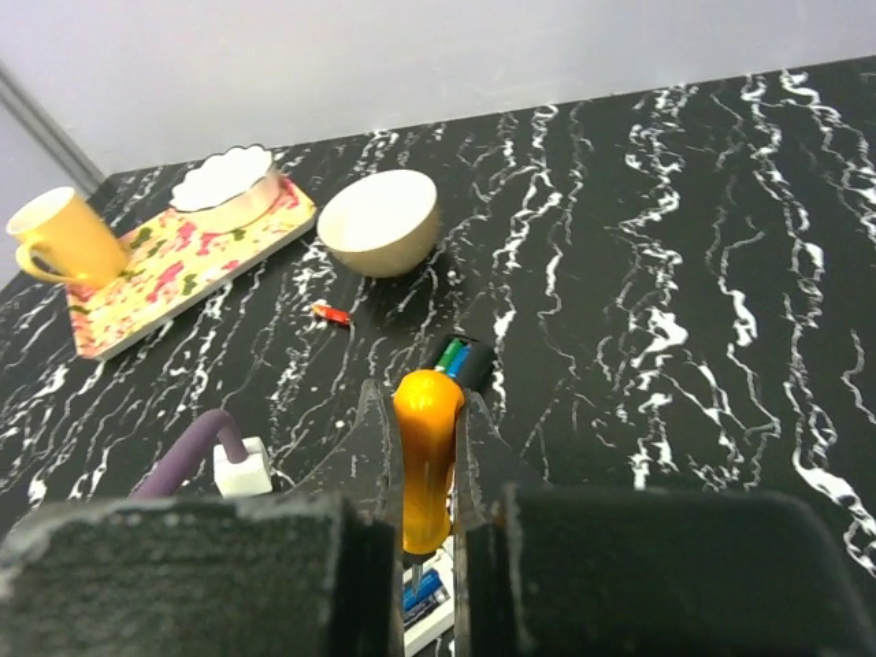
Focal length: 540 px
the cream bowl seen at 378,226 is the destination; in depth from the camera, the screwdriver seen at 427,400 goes farther
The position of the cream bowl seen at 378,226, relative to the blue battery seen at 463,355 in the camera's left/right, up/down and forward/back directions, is 8 cm left, 12 cm up and 12 cm forward.
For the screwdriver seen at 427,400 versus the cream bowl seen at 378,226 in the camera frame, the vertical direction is down.
